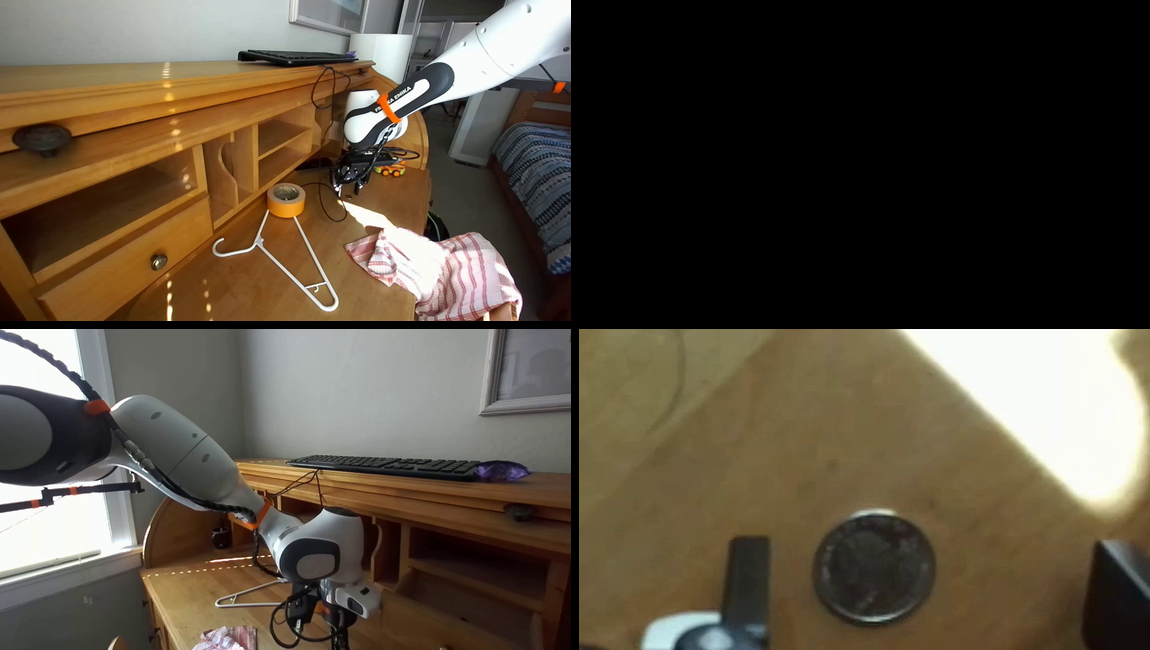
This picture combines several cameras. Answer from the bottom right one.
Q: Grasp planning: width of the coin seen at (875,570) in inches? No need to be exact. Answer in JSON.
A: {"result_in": 1}
